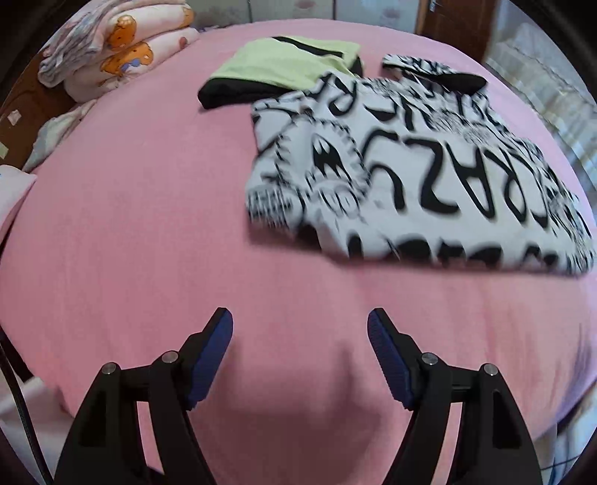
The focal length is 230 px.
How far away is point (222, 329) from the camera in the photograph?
101 millimetres

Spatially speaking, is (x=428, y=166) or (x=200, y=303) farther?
(x=428, y=166)

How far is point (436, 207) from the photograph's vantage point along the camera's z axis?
18.5 cm

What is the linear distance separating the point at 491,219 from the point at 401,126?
156mm

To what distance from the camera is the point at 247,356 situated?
0.489 feet

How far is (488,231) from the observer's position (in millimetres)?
169

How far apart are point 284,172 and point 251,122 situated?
5.58 inches

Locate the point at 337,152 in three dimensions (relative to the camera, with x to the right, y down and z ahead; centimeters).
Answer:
(4.0, -10.1, 21.2)

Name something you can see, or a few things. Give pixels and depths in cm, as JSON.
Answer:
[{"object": "bed", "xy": [131, 224], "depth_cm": 20.8}, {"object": "shirt", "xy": [429, 179], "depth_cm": 19.9}, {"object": "folded green garment", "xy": [284, 67], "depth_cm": 30.4}]

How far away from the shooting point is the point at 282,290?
0.559ft

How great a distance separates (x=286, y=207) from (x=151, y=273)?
0.137 metres

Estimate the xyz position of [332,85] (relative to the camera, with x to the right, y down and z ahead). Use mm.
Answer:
(51, -246, 268)

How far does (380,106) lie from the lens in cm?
24.9

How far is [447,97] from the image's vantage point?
0.287m

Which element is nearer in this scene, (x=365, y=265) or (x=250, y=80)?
(x=365, y=265)

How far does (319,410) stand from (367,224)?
148 mm

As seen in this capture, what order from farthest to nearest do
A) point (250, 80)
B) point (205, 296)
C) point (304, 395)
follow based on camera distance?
point (250, 80)
point (205, 296)
point (304, 395)

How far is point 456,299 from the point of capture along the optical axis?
162 mm
